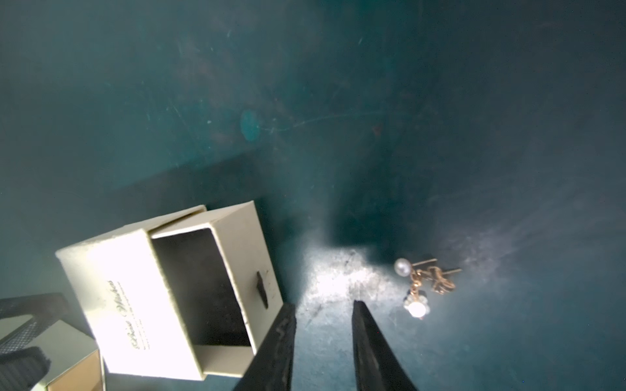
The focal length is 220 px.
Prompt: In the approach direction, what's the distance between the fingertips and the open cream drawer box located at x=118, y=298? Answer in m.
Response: 0.019

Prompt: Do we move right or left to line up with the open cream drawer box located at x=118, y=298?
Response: left

